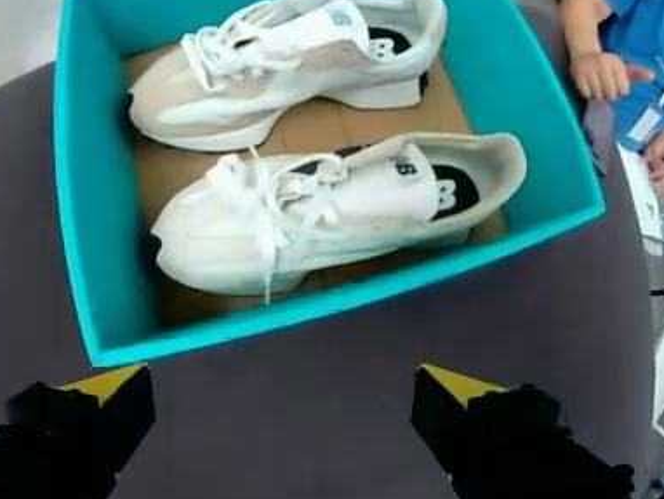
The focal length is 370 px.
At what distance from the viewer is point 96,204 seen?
0.199 m

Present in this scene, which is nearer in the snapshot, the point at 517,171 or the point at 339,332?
the point at 517,171

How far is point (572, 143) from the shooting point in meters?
0.248

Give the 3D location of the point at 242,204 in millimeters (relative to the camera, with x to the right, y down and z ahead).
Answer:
(-59, -30, 235)

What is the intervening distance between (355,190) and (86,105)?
200 mm

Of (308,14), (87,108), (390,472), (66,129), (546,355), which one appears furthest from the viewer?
(546,355)

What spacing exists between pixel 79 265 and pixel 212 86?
16.2 cm

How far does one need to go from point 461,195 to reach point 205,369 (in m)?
0.273

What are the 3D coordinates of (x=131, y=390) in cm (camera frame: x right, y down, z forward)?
(-5.8, 4.3, 9.0)

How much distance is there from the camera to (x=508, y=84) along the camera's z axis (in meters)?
0.297

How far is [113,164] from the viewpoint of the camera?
24.6cm

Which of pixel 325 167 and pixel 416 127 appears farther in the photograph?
pixel 416 127

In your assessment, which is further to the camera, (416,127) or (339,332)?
(416,127)

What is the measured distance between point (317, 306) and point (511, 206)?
0.880 feet

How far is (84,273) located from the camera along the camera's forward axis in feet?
0.537

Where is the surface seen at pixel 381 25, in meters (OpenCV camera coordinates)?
(0.055, -0.219, 0.311)

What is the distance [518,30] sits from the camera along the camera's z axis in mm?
253

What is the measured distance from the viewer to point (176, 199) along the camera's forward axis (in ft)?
0.830

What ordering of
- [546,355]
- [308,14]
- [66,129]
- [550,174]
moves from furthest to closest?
1. [546,355]
2. [550,174]
3. [308,14]
4. [66,129]

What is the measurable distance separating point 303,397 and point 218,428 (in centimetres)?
8.4

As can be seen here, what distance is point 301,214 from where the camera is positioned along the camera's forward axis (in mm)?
234

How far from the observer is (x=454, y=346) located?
1.128 feet

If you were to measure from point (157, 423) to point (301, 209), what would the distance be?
23.8 cm
